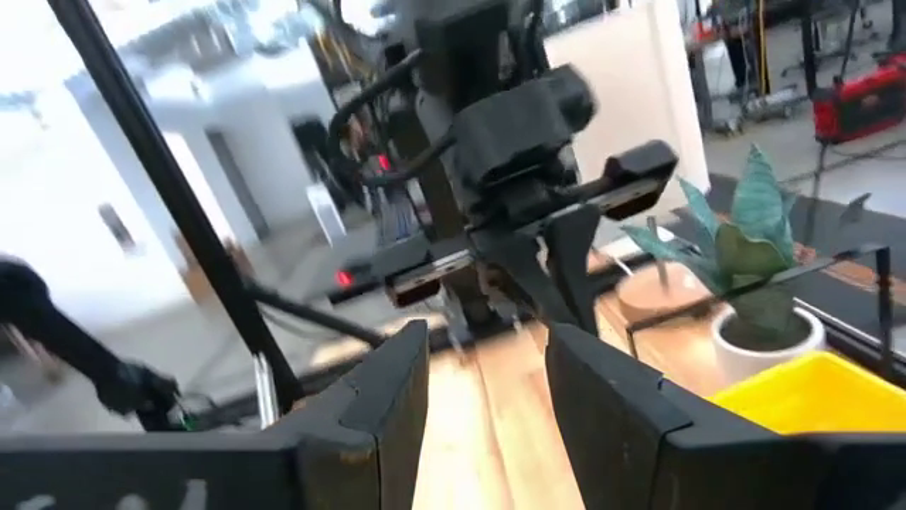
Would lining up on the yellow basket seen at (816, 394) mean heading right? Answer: Yes.
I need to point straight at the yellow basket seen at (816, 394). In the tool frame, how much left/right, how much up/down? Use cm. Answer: It's 27.4 cm to the right and 16.8 cm down in the gripper's frame.
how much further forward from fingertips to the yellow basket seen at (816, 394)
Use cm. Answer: 19.8 cm in the pointing direction.
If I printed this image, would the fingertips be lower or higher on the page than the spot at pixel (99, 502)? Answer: The fingertips are higher in the image.
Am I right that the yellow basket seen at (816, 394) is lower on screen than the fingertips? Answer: Yes.
